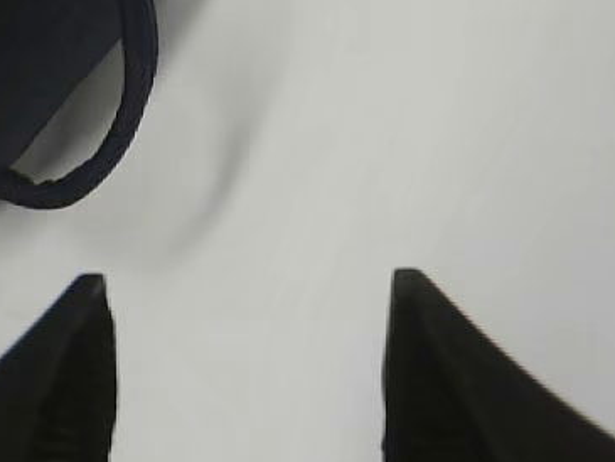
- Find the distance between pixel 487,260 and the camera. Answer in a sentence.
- It's 491 mm away.
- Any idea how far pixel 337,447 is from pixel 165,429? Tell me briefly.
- 94 mm
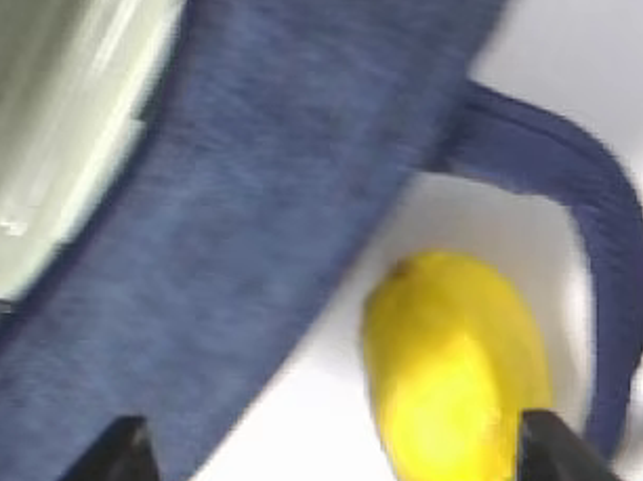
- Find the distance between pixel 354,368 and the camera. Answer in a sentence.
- It's 302 mm away.
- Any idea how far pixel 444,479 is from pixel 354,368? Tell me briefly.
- 61 mm
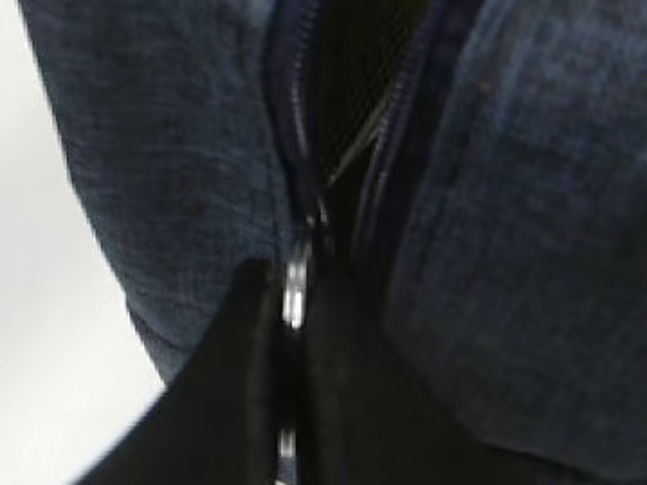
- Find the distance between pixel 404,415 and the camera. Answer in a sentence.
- It's 84 mm away.
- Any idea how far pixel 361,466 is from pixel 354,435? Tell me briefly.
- 5 mm
